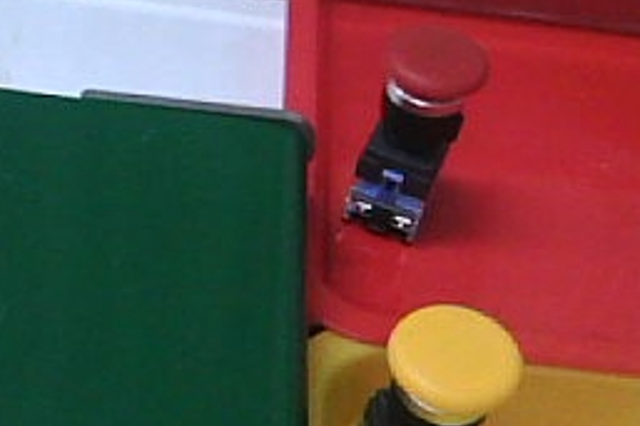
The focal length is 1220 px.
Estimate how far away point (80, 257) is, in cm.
36.7
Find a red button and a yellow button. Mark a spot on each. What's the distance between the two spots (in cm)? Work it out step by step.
Red button: pixel (434, 58), depth ~ 43.3 cm
Yellow button: pixel (456, 362), depth ~ 34.4 cm
Offset in the image plane ~ 10.6 cm
Depth offset = 43.3 - 34.4 = 8.9 cm
Distance = sqrt(offset in the image plane**2 + depth offset**2) = sqrt(10.6**2 + 8.9**2) = 13.8 cm
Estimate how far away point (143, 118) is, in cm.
40.9
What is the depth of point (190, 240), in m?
0.377
